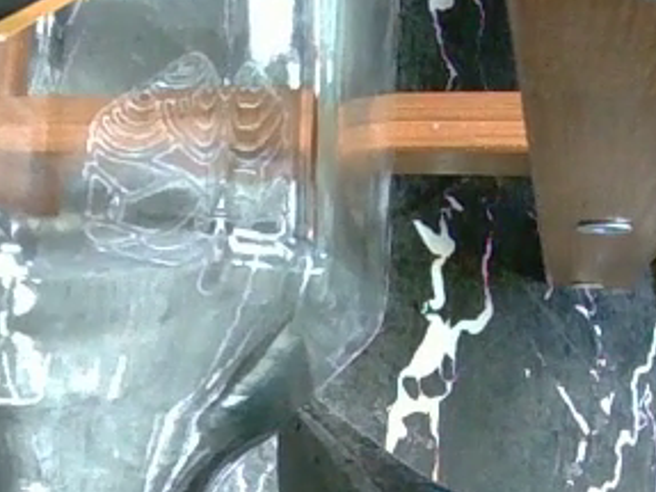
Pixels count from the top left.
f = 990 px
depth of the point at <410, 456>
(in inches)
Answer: I'd estimate 9.6 in.
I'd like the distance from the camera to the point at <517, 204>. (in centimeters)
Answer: It's about 26.8 cm away.
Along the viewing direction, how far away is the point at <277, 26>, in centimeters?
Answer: 10.5 cm, roughly.
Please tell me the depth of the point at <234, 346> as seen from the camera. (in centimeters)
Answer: The depth is 10.5 cm.
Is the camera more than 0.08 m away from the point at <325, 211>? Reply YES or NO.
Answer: YES
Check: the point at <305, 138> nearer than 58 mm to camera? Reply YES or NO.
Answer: NO
